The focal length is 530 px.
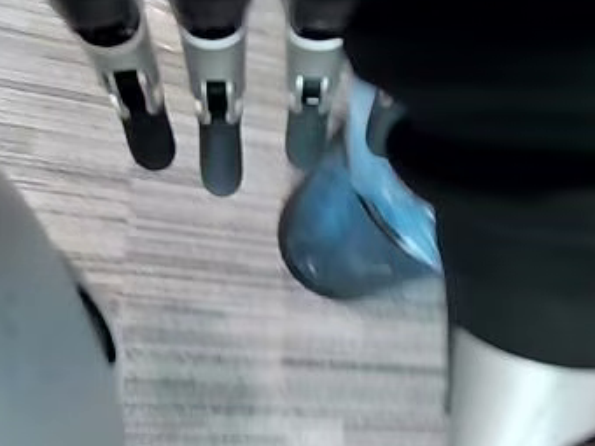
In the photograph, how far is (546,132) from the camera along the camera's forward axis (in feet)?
0.17

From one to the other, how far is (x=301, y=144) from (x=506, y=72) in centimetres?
12.2

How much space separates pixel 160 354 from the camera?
0.56 metres

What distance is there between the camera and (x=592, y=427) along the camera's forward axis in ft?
0.20

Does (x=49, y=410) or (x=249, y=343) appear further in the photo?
(x=249, y=343)

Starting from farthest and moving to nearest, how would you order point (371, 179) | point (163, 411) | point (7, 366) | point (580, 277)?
1. point (163, 411)
2. point (371, 179)
3. point (7, 366)
4. point (580, 277)

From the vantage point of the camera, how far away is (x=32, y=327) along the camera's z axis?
0.344 ft

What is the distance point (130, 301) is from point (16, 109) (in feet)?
0.82

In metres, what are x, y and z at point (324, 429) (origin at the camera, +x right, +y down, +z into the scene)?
(0.034, 0.246, 0.612)

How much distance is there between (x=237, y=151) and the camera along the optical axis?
0.16 meters

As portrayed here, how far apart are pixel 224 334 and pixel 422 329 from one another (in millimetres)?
273

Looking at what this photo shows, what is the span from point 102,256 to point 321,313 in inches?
10.66

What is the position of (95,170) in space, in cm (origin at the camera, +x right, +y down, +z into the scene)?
(-23.0, -5.9, 60.2)

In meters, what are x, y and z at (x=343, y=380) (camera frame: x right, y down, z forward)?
(0.059, 0.195, 0.640)

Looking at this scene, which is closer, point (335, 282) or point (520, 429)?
point (520, 429)

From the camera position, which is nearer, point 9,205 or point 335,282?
point 9,205

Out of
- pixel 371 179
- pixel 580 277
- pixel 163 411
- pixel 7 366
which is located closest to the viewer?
pixel 580 277

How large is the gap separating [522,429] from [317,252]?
519 mm

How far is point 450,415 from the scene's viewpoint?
7.4cm

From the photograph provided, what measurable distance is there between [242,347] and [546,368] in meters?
0.57

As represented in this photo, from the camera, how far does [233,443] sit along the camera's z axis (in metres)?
0.57

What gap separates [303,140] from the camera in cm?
16.8

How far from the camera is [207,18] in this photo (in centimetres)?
11.4
